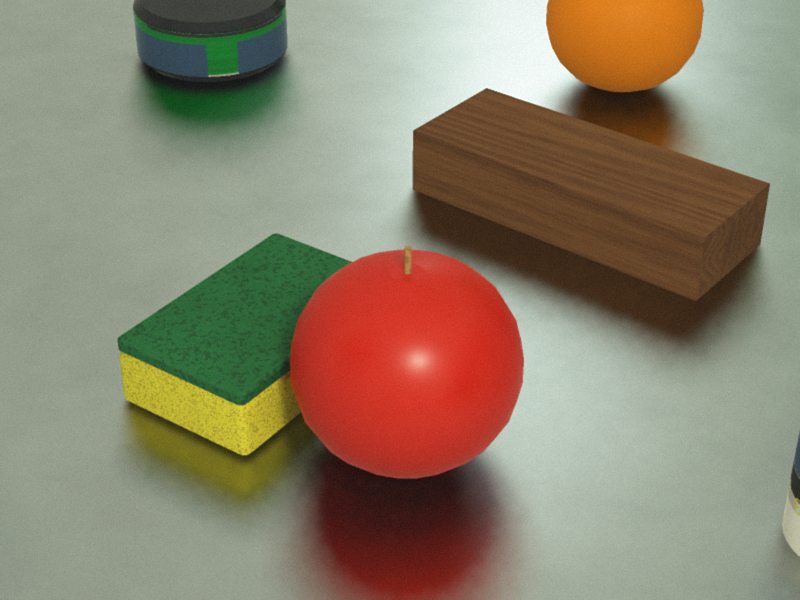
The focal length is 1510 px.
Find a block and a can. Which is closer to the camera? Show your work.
Block: pixel (591, 190), depth ≈ 66.3 cm
Can: pixel (210, 37), depth ≈ 80.8 cm
Depths: 66.3 < 80.8
Closer to the camera: block
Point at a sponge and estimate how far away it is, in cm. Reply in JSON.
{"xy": [228, 346], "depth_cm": 56.6}
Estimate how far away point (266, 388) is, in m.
0.553
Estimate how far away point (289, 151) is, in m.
0.760
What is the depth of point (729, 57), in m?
0.857
